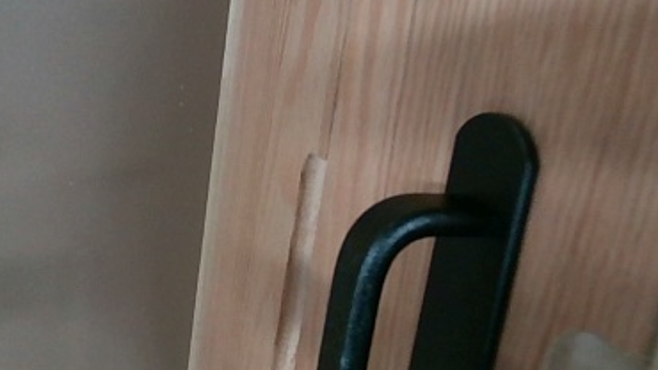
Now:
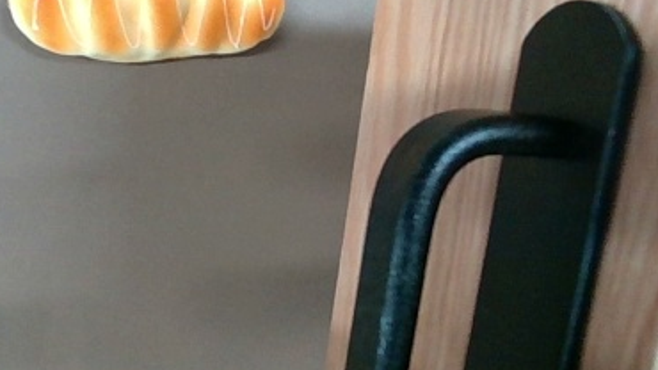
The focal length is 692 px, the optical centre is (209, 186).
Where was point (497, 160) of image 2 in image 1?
moved
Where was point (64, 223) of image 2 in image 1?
out of view
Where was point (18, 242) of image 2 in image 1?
out of view
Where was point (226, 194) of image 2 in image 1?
out of view
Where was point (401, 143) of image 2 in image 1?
moved
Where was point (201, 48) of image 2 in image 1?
out of view
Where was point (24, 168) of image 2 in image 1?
out of view
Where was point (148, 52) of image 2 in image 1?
out of view
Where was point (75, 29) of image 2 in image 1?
out of view
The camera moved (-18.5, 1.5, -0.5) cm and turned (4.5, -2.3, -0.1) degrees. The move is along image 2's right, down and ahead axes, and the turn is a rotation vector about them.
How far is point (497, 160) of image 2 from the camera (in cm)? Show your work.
In image 1: it moved, so can't triangulate
Depth by eye ≈ 15.3 cm
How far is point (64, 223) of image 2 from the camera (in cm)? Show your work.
In image 1: out of view, so can't triangulate
Depth by eye ≈ 37.2 cm
